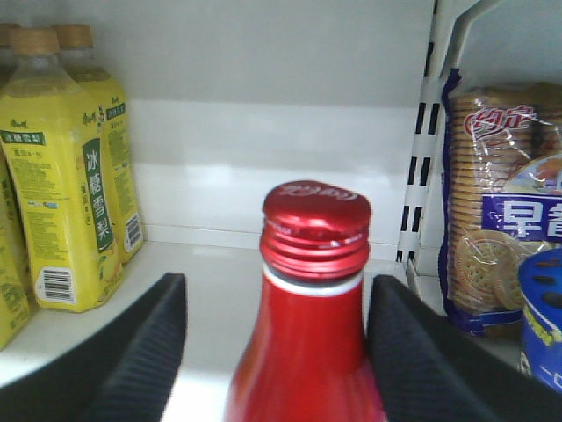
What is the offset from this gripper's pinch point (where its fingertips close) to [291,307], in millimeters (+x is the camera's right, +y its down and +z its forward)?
(3, -3, -15)

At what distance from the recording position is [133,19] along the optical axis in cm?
38.1

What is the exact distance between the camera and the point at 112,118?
376 millimetres

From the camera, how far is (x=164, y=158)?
0.429m

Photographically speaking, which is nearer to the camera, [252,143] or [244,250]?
[252,143]

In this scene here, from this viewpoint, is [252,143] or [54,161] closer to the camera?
[54,161]

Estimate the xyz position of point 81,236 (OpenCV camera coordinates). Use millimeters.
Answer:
(-151, 32, 333)

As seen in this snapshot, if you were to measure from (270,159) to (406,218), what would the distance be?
0.144 meters

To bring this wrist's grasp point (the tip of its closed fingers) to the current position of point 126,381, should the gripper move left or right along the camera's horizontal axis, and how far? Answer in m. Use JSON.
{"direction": "left", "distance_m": 0.027}

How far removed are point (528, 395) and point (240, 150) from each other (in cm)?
36.6

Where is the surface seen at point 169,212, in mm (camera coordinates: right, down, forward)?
(-116, 18, 452)

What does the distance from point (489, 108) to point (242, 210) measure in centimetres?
24.1

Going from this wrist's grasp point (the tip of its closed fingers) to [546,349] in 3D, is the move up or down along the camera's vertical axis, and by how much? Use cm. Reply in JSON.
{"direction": "down", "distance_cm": 3.9}

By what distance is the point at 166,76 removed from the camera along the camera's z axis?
1.303ft

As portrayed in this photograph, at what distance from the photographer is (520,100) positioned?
30.2cm

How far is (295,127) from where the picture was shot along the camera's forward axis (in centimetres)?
39.9

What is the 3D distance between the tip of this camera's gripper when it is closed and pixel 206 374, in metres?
0.207

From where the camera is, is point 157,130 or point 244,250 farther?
point 244,250

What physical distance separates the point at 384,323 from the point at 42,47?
301 millimetres

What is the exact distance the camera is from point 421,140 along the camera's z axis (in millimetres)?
392

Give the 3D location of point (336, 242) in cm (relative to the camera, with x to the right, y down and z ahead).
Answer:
(1.3, 1.1, 9.8)

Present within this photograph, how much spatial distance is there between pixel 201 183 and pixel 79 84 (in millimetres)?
145

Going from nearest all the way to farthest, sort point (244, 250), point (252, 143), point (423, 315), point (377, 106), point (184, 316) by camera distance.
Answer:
1. point (423, 315)
2. point (184, 316)
3. point (377, 106)
4. point (252, 143)
5. point (244, 250)

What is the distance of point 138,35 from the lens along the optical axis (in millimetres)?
386

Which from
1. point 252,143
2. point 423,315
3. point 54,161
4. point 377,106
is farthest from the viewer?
point 252,143

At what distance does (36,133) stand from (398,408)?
29.0cm

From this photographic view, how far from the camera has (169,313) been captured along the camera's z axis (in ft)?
0.331
